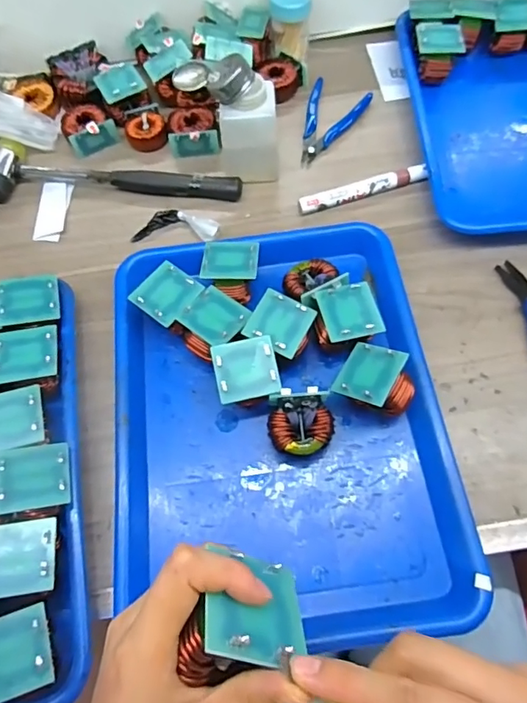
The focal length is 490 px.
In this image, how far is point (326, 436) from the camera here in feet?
1.182

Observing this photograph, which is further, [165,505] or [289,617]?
[165,505]

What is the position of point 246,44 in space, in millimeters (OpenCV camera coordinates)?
(-19, -340, 541)

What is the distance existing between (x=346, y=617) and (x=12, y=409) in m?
0.283

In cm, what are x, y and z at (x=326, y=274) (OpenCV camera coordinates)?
(5.4, -6.5, 41.4)

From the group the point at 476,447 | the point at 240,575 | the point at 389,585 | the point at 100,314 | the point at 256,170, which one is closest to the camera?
the point at 240,575

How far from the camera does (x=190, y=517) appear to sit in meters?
0.369

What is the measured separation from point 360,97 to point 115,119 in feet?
0.912

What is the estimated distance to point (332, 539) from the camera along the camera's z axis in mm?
356

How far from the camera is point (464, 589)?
323 mm

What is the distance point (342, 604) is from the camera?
33.6 cm

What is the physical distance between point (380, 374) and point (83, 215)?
13.75 inches

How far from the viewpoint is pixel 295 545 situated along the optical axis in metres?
0.355

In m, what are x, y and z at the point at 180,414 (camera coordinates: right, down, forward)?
(-0.069, 0.052, 0.403)

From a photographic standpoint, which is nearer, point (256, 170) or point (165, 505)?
point (165, 505)

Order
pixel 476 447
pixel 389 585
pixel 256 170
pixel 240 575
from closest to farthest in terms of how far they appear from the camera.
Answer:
pixel 240 575 < pixel 389 585 < pixel 476 447 < pixel 256 170

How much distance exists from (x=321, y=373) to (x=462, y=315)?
0.140 meters

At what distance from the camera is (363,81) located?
0.576 m

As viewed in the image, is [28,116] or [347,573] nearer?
[347,573]

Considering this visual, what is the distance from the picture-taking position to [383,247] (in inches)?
17.03

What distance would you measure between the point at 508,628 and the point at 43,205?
1.975 ft

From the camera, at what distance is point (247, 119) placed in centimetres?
44.8

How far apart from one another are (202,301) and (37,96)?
1.180ft
